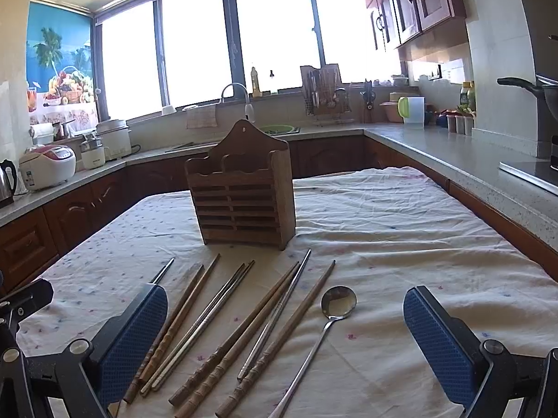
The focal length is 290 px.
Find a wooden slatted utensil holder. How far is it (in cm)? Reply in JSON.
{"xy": [240, 186], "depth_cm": 39.3}
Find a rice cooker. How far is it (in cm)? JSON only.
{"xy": [45, 165], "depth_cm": 102.6}
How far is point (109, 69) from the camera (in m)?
2.07
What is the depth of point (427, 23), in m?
0.91
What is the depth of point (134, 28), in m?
1.95
